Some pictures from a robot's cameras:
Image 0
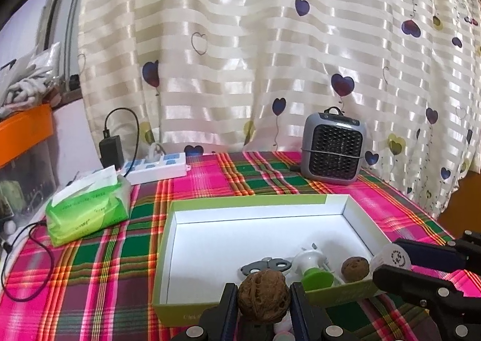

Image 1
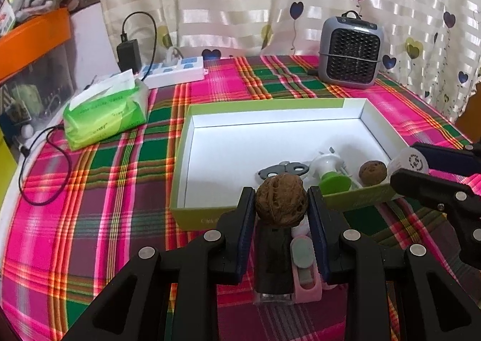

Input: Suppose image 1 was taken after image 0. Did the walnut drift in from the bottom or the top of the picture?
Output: the bottom
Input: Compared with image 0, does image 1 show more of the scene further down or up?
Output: down
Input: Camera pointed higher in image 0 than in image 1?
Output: yes
